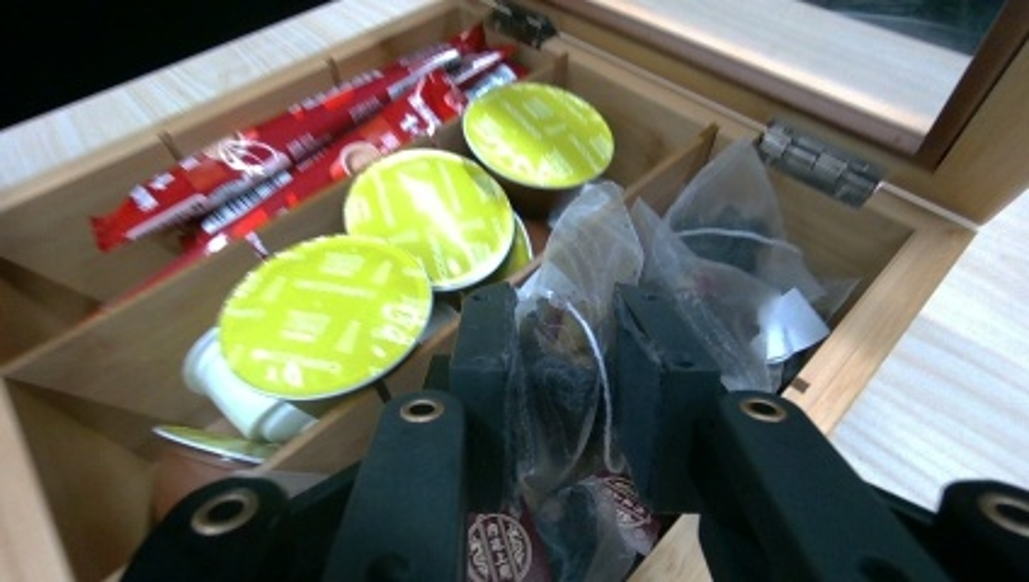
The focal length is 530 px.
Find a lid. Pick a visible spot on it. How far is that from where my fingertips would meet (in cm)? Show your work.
Where the fingertips would meet: pixel (555, 321), depth ≈ 11.2 cm
Lid: pixel (323, 321), depth ≈ 12.8 cm
Ahead = object depth - fingertip depth = 12.8 - 11.2 = 1.6 cm
Right of the fingertips ≈ -5.5 cm
Down from the fingertips ≈ 0.1 cm
Total distance = √(ahead² + right² + down²) = √(1.6² + (-5.5)² + 0.1²) = 5.7 cm
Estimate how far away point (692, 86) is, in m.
0.19
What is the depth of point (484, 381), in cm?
7.2
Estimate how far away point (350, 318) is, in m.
0.13
